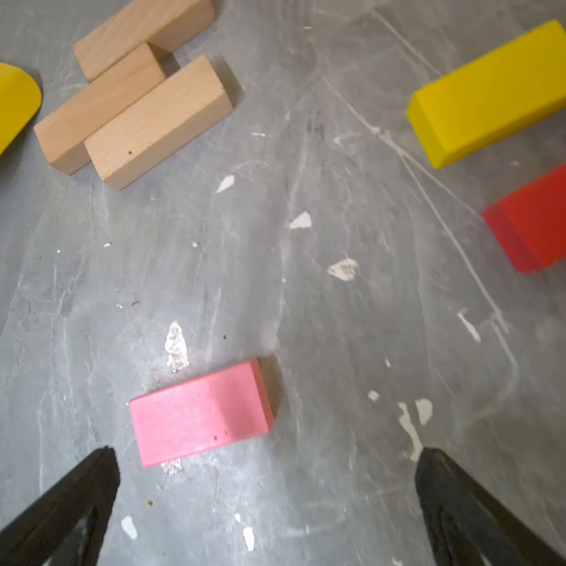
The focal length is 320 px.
how far the yellow block at 535,75 from gripper fingers
=> 0.173m.
State the lateral offset of the pink block at 211,411 with respect to the gripper tips.
=> Left by 0.022m.
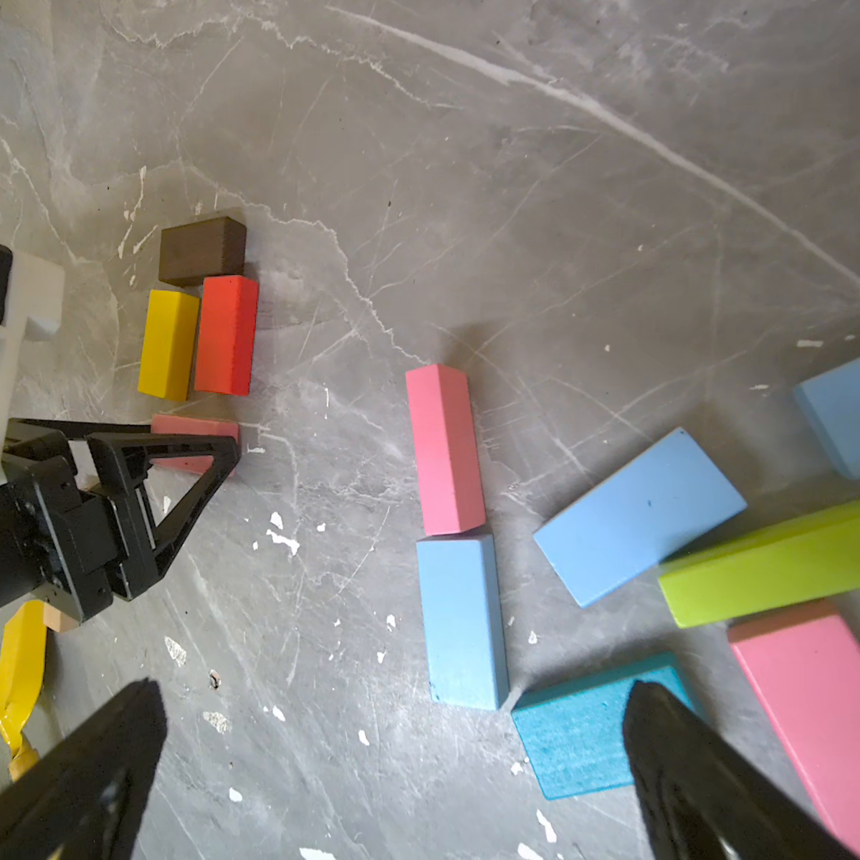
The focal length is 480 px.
how far the light blue block at 666,497 from gripper fingers
=> 0.114m.
State the lateral offset of the green block at 858,545 with respect to the gripper tips.
=> Right by 0.120m.
